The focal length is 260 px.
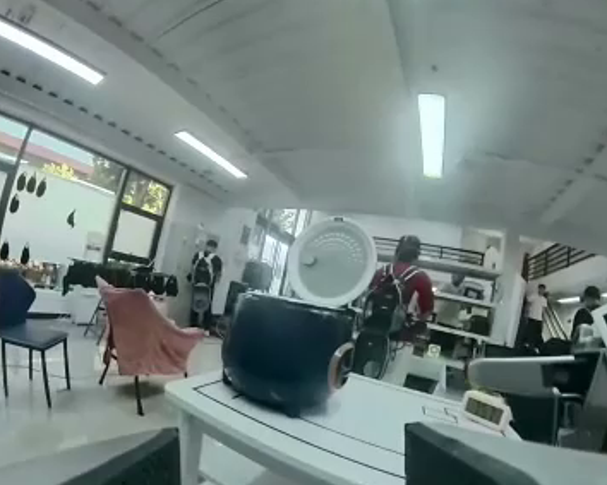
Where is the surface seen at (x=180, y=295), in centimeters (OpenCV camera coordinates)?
(-216.0, 87.0, 422.6)

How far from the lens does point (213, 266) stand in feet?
15.02

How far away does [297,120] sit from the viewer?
2.83 meters

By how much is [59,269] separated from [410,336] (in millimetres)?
4270

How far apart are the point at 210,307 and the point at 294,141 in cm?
312.6

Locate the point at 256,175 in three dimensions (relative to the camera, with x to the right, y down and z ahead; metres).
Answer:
(-0.746, -1.086, 4.202)

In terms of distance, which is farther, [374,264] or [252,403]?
[374,264]

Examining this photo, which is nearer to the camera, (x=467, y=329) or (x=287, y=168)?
(x=467, y=329)

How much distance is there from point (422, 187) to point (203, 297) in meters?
3.97

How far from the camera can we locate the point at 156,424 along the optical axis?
1280mm

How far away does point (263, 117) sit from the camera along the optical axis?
2892 mm

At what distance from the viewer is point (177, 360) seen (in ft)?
5.44

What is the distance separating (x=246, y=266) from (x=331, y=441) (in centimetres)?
595.9

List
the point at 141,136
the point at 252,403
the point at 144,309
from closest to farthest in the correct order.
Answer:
the point at 252,403, the point at 144,309, the point at 141,136

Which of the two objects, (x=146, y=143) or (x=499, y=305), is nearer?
(x=499, y=305)

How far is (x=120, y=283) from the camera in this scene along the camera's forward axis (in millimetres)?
2577

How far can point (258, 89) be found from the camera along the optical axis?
245.8 centimetres

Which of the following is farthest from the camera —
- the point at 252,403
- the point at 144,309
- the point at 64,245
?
the point at 64,245

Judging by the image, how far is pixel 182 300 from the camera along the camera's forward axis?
426.4 cm

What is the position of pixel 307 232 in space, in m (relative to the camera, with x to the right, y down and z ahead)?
(0.013, -0.031, 0.785)

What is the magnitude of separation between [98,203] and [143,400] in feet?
10.50

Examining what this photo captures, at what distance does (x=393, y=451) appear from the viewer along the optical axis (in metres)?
0.34

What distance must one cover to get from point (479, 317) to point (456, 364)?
2.271ft
